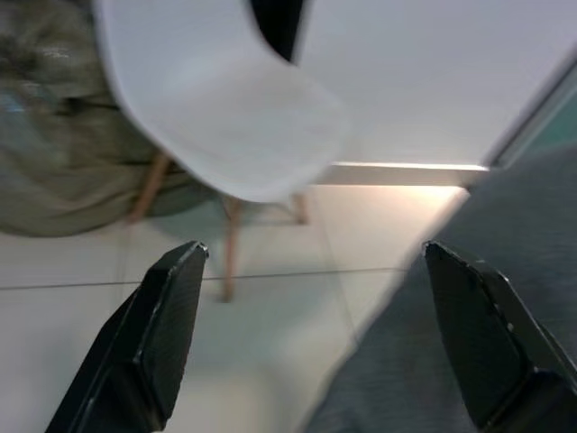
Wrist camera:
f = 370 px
Query: What distance is point (15, 283) from the camera at, in inches? Leave out the unit.
Result: 32.8
Query: Say the depth of point (149, 384). (in inches) Leave out the unit.
Result: 2.8
Query: Farther one, point (136, 369) or point (80, 98)?
Result: point (80, 98)
Query: Could you estimate how far point (145, 236) is from the camera, in inches? Leave out the unit.
Result: 37.4
Query: Work out how far point (77, 253) is from the camera's viewpoint. (in inches) Leave out the unit.
Result: 35.1
Query: What distance separates point (23, 280) from the camera, in inches? Leave out the unit.
Result: 33.0
Query: How far is it from point (23, 280) over to point (77, 253), in inches? Leave out the unit.
Result: 4.7
